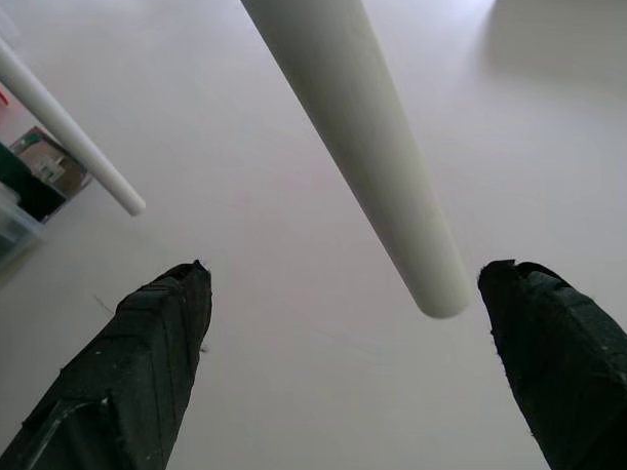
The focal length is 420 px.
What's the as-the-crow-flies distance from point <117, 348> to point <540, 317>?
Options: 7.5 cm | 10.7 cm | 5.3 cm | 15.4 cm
7.5 cm
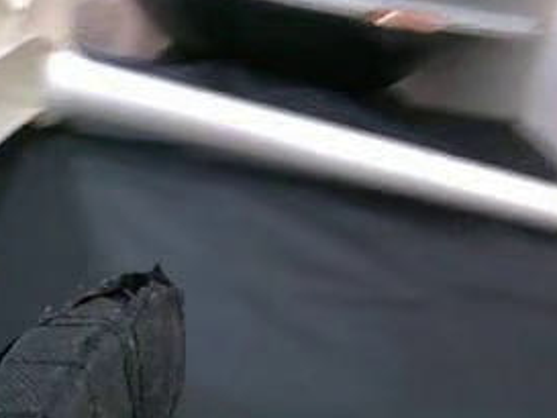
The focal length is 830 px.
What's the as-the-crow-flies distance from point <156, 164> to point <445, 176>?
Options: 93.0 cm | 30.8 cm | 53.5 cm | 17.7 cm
17.7 cm
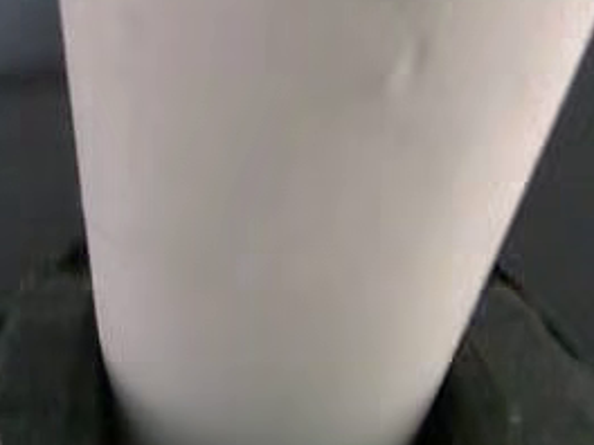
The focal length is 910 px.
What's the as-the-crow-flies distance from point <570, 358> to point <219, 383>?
2.8 cm
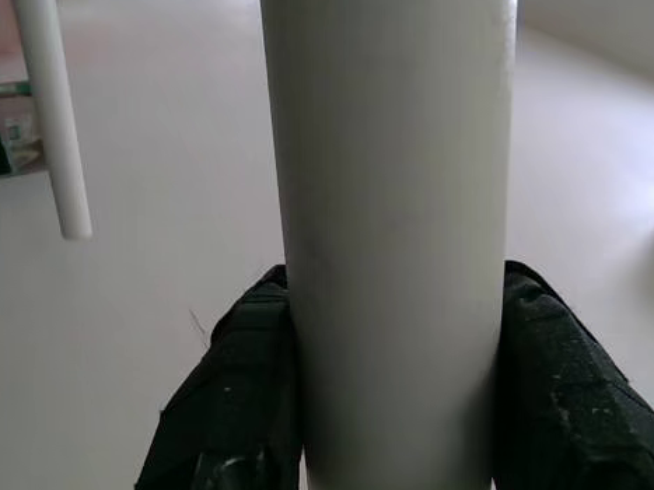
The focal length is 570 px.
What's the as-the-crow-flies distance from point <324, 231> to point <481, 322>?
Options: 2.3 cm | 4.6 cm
2.3 cm
